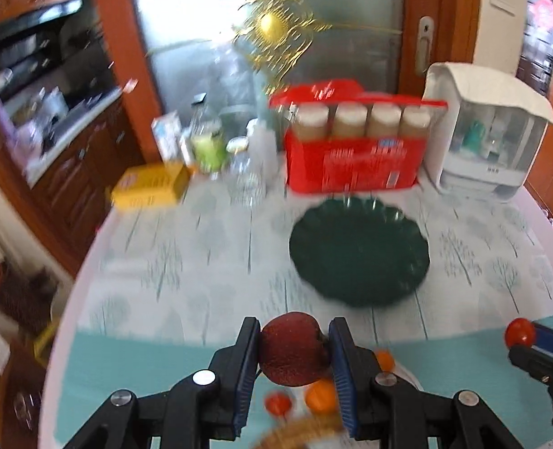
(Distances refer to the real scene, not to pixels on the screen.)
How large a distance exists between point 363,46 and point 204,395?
69.4cm

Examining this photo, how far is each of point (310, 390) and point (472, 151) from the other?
0.548 metres

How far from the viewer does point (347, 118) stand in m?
0.444

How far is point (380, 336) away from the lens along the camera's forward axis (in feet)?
1.187

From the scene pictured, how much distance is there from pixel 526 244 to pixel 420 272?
0.329 metres

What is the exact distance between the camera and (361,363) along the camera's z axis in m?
0.083

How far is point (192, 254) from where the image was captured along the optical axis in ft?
1.650

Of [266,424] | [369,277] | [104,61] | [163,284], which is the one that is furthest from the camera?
[104,61]

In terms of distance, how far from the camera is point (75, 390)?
0.320 metres

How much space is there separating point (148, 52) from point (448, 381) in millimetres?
886

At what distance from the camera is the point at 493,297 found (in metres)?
0.370

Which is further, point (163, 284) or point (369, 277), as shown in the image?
point (163, 284)

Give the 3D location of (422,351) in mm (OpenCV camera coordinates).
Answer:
(213, 181, 334)

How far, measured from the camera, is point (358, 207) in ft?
1.713

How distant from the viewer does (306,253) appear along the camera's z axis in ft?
1.515

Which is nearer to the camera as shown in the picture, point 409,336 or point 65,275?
point 409,336

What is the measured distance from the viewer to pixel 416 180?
1.957ft

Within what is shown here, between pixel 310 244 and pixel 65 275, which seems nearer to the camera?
pixel 310 244

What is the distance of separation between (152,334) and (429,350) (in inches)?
17.06

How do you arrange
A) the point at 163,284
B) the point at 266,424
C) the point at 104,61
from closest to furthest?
the point at 266,424, the point at 163,284, the point at 104,61

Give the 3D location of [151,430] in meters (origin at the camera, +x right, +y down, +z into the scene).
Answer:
(-0.040, 0.061, 0.061)

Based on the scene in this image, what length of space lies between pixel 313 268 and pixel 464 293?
0.885 feet

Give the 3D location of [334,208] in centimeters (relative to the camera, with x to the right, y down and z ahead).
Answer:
(10.9, -3.2, 52.4)
